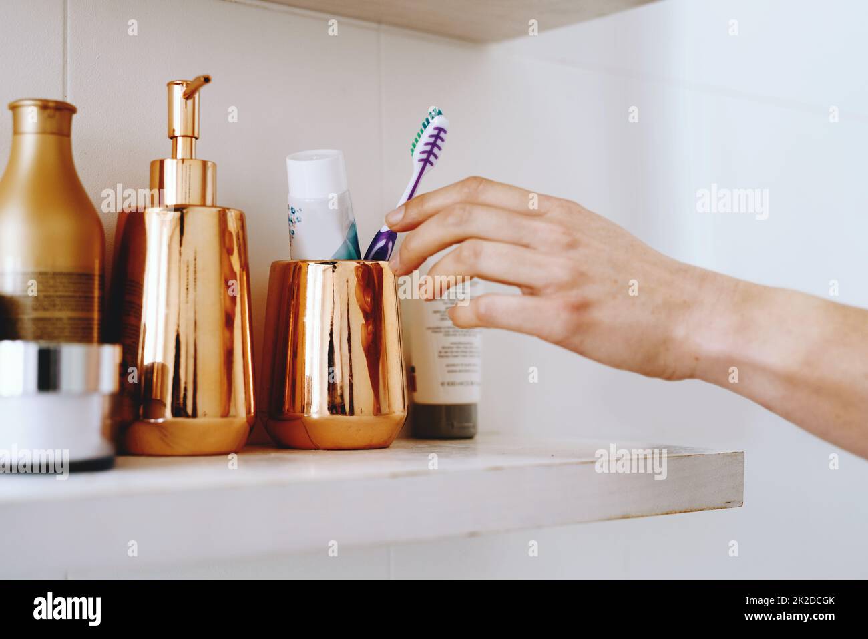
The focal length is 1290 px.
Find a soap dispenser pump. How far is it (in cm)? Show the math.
Position in the image: (184, 305)
Opposite edges: (181, 81), (187, 453)
Span in the image = √((187 − 181)² + (453 − 81)²) = 372 px
Real span ≈ 18.6 cm
Distance from the camera = focal length × real span / span in the image = 1290 × 18.6 / 372 = 64.5 cm
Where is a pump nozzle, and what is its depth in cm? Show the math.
Position in the image: (184, 161)
Opposite edges: (184, 81), (184, 204)
Span in the image = 204 − 81 = 123 px
Real span ≈ 6.3 cm
Distance from the camera = focal length × real span / span in the image = 1290 × 6.3 / 123 = 66.1 cm
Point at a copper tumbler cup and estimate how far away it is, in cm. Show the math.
Position in the image: (332, 355)
Opposite edges: (330, 262), (334, 449)
Span in the image = √((334 − 330)² + (449 − 262)²) = 187 px
Real span ≈ 9.9 cm
Distance from the camera = focal length × real span / span in the image = 1290 × 9.9 / 187 = 68.3 cm
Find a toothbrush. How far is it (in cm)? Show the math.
Position in the image: (422, 166)
Opposite edges: (376, 260), (441, 112)
Span in the image = √((441 − 376)² + (260 − 112)²) = 162 px
Real span ≈ 8.7 cm
Distance from the camera = focal length × real span / span in the image = 1290 × 8.7 / 162 = 69.3 cm
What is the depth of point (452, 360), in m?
0.778
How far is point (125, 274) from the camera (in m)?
0.654
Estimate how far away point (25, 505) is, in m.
0.514
